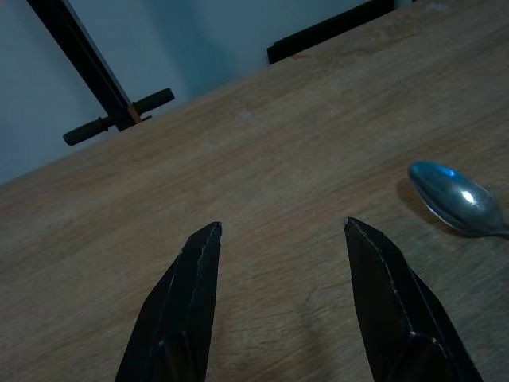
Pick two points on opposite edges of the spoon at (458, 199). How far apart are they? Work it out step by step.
Physical span: about 3.3 cm
Endpoints: (444, 222), (472, 180)
Span in the image = sqrt((472 - 444)^2 + (222 - 180)^2) = 50 px
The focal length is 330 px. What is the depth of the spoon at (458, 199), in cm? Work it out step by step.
Depth = focal length * physical span / span in the image = 330 * 3.3 / 50 = 21.8 cm
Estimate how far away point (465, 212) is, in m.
0.205
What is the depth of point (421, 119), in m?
0.289
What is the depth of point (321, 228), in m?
0.239
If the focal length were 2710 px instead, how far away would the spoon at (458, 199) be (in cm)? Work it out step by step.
Depth = focal length * physical span / span in the image = 2710 * 3.3 / 50 = 178.9 cm
